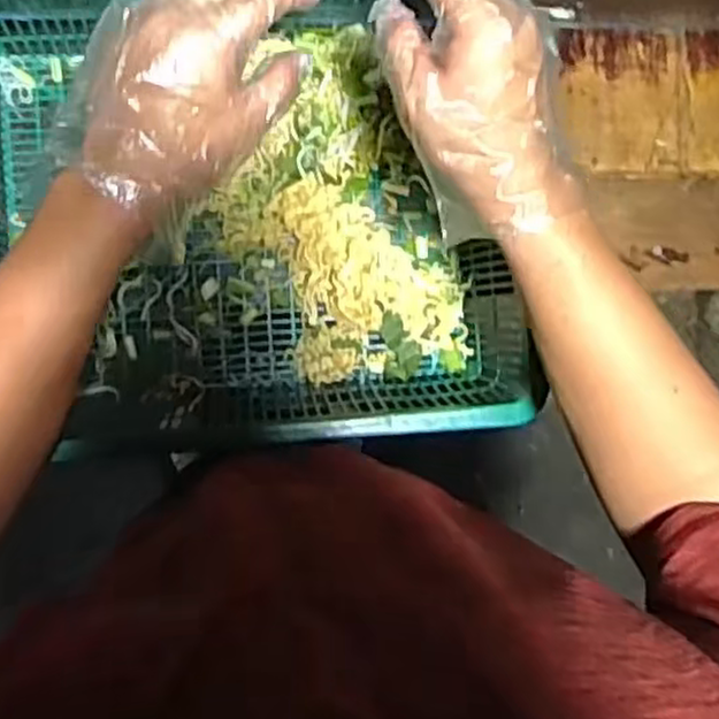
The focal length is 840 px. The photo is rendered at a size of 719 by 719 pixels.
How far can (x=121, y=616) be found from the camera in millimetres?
307

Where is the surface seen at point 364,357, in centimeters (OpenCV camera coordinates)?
(0.3, -0.2, 62.2)

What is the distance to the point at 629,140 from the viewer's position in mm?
656

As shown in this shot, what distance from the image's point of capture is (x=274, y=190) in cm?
59.8

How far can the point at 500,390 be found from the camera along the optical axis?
585mm

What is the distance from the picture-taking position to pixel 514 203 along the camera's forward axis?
1.355ft

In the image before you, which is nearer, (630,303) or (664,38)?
(630,303)

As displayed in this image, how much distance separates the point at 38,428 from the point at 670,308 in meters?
1.36

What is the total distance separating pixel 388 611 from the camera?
0.997 ft

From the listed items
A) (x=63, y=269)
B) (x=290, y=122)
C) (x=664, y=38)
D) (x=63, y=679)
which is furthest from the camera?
(x=664, y=38)

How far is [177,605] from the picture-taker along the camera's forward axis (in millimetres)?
315

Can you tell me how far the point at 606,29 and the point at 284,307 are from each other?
0.34 metres

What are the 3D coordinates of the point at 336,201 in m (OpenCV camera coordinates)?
(-0.017, -0.115, 0.607)

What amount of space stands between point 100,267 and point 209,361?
0.22m

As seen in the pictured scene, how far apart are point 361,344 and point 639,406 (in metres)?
0.24

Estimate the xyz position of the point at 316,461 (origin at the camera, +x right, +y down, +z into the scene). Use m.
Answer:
(-0.025, 0.059, 0.498)

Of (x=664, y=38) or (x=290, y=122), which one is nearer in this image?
(x=290, y=122)

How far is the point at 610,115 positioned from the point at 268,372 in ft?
1.09

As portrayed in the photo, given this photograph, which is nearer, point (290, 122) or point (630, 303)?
point (630, 303)

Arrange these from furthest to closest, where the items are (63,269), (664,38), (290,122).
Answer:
(664,38), (290,122), (63,269)

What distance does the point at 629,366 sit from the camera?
0.42 metres

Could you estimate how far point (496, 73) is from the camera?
0.39 meters

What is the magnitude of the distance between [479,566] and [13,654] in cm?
16.9
